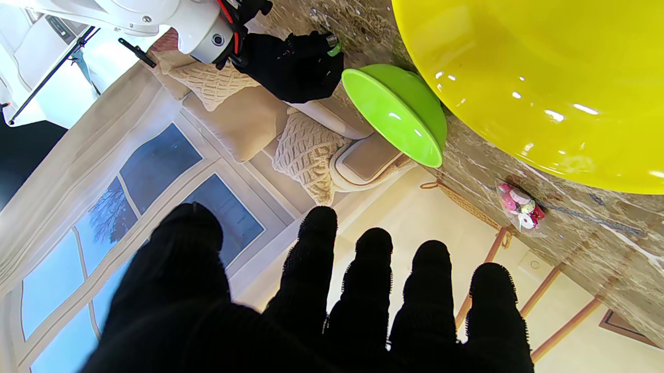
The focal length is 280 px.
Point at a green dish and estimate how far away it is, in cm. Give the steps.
Position in the image: (392, 97)
Edge pixels: (365, 66), (442, 152)
Apparent size = √((442 − 365)² + (152 − 66)²) = 115 px
Physical size ≈ 11.1 cm
Distance from the camera = focal length × physical size / apparent size = 280 × 11.1 / 115 = 27.0 cm
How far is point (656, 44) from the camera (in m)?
0.108
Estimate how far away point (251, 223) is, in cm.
62.2
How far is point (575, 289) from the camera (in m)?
0.480
